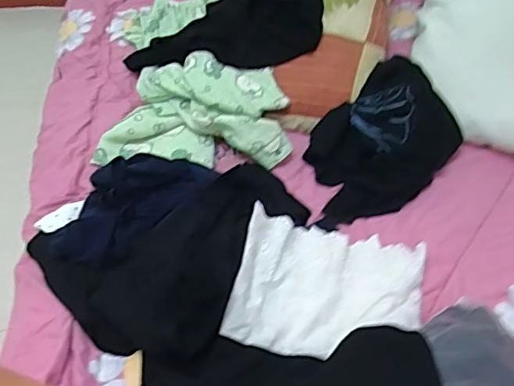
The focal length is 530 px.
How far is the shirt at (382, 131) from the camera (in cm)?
93.8
